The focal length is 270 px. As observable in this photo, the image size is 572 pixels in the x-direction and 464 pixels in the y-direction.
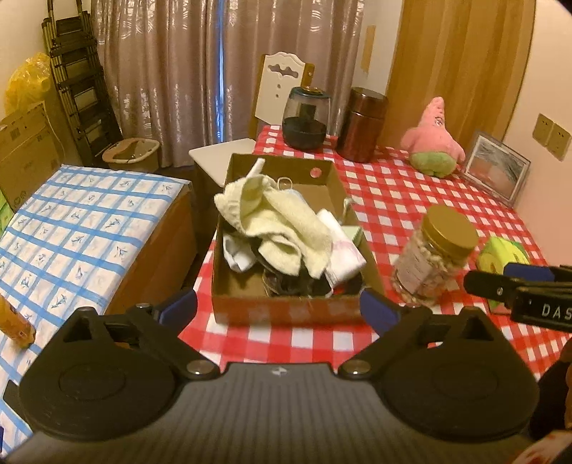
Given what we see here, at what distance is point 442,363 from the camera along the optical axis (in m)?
0.05

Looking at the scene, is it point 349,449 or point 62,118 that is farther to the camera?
point 62,118

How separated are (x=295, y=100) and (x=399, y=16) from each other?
1.415 feet

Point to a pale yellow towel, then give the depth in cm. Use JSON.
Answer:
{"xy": [282, 225], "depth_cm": 37.1}

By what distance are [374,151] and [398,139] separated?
6.50 inches

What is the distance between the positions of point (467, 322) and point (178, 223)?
3.518 feet

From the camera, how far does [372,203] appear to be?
1.860 ft

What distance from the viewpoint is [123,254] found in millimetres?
717

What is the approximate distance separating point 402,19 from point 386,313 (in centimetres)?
81.7

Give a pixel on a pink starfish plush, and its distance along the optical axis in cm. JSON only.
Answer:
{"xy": [431, 146], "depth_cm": 63.4}

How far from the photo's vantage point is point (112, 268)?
2.212 ft

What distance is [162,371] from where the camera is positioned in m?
0.06

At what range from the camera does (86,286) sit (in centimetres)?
61.4

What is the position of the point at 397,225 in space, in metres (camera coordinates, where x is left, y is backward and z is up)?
(-0.246, -0.518, 0.001)

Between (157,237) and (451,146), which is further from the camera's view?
(157,237)

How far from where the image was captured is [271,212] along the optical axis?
384mm

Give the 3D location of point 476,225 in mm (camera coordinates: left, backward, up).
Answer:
(-499, -540, 3)

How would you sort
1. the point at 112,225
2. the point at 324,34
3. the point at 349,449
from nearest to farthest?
the point at 349,449, the point at 112,225, the point at 324,34

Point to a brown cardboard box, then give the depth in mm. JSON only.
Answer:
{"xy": [286, 307], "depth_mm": 301}

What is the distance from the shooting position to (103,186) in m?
0.97
